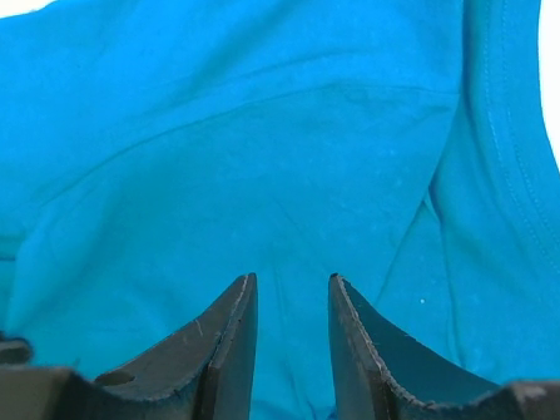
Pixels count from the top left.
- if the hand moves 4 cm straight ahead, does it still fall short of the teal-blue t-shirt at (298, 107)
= yep
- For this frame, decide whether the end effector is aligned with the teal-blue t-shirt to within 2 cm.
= yep
